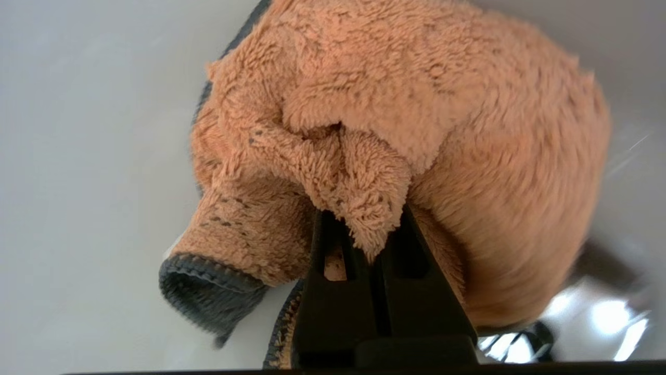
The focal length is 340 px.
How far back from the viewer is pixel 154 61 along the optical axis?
0.442 ft

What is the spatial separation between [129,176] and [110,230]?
0.084 feet

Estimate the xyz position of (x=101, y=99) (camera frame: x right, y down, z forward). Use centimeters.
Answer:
(-9.7, -3.7, 13.7)

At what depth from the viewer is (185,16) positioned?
132 mm

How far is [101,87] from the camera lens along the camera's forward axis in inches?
5.38

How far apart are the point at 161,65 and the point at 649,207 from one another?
19.4 centimetres

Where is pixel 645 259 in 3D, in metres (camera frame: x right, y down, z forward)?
(0.115, 0.026, 0.122)

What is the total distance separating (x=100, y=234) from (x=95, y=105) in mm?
55

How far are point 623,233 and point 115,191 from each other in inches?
7.96

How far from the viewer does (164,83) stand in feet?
0.446

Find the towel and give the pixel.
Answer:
[416, 104]

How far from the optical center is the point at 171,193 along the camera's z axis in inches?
5.57

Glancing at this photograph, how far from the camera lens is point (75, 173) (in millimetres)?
142

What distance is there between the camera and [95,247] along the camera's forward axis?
145mm

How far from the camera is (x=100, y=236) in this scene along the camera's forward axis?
145 mm
